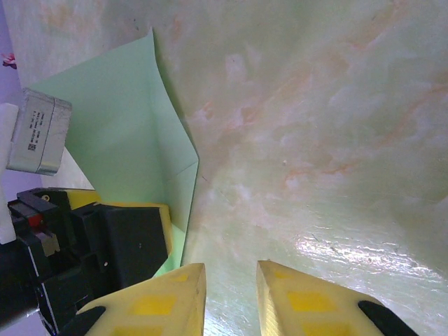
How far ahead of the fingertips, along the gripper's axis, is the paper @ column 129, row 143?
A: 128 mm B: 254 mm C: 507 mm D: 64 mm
A
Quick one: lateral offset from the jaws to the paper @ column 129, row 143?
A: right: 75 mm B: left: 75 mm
B
